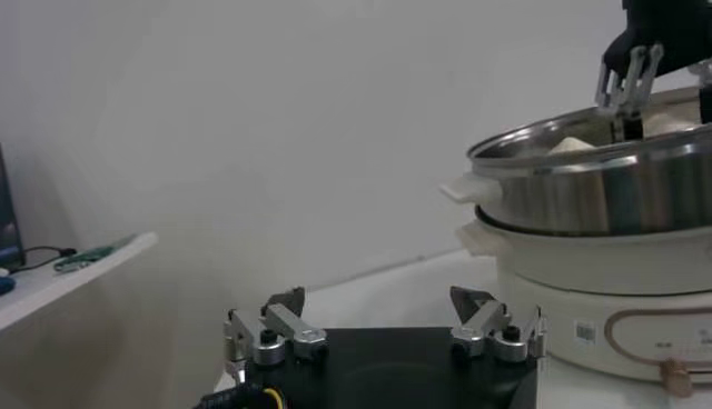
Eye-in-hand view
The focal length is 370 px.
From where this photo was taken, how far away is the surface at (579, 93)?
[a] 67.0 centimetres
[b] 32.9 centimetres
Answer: a
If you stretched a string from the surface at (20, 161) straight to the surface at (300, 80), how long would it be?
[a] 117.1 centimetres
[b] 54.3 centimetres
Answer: b
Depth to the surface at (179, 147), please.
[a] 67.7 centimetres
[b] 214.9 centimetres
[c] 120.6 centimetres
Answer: a
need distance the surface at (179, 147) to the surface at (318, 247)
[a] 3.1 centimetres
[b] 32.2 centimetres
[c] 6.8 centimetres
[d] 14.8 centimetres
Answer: b
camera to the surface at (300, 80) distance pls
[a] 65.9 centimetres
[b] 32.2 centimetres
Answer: a
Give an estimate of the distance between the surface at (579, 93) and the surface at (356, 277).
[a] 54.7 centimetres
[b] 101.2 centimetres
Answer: a
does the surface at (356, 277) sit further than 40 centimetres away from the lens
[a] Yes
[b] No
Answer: a
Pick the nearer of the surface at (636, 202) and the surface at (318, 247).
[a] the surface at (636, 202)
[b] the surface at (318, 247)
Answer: a
